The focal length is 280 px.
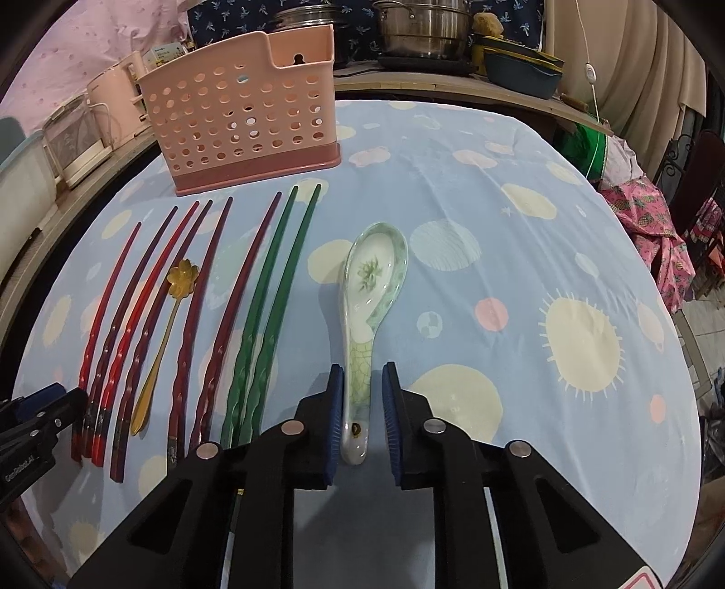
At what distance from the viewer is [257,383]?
124mm

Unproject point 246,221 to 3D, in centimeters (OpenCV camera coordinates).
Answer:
(-9.2, -6.5, 20.1)

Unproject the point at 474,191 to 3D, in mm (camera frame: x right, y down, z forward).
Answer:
(92, -95, 210)

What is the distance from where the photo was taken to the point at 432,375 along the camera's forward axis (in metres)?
0.125

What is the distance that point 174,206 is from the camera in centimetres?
23.2

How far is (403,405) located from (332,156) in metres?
0.237

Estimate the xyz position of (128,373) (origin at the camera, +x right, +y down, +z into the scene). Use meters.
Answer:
(-0.151, 0.044, 0.128)

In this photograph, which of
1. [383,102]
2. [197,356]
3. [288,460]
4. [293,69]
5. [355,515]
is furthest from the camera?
[383,102]

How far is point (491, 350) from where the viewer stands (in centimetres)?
12.9

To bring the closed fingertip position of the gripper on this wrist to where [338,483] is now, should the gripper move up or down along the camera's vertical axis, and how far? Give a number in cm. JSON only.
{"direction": "down", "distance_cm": 3.7}

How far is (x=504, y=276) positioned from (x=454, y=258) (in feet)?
0.110

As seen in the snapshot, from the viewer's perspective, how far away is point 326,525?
8.8 centimetres

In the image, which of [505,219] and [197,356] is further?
[505,219]

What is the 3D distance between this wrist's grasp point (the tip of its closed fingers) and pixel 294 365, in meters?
0.035

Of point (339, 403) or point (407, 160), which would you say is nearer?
point (339, 403)

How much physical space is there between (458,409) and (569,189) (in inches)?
10.79

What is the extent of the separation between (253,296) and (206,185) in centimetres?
17.2

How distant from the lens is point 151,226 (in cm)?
21.6

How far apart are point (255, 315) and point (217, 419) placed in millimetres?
60

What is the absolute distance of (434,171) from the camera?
23.1 centimetres

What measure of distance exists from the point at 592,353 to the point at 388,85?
598mm

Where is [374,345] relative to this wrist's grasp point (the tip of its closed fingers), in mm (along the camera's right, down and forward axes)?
(4, -17, 6)

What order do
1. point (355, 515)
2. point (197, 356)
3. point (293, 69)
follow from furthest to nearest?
point (293, 69)
point (197, 356)
point (355, 515)

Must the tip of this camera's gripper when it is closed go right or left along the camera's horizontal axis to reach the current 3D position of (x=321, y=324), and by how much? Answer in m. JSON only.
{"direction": "left", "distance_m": 0.023}

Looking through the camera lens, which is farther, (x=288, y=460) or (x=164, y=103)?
(x=164, y=103)

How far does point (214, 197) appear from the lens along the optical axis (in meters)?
0.230

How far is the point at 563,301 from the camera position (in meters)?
0.143
